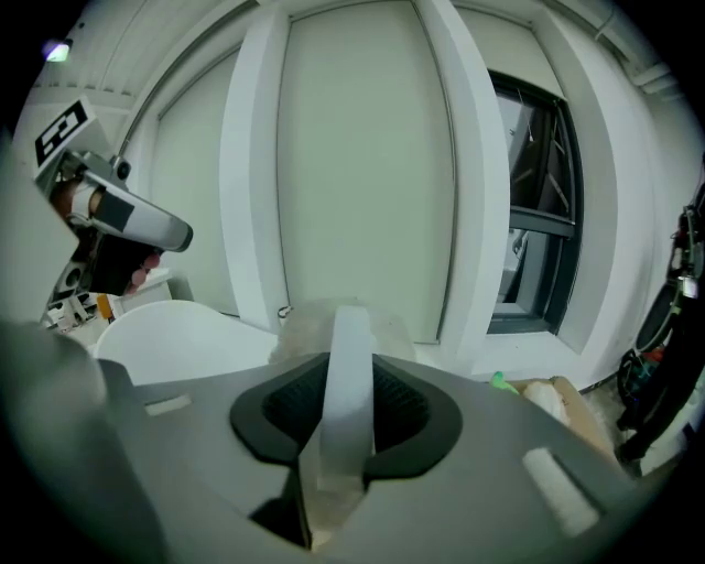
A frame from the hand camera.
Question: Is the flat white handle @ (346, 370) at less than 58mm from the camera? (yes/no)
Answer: no

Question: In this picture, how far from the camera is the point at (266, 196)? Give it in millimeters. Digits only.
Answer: 667

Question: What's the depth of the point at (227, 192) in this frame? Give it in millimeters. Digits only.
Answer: 598

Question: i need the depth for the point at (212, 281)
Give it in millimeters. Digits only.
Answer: 994

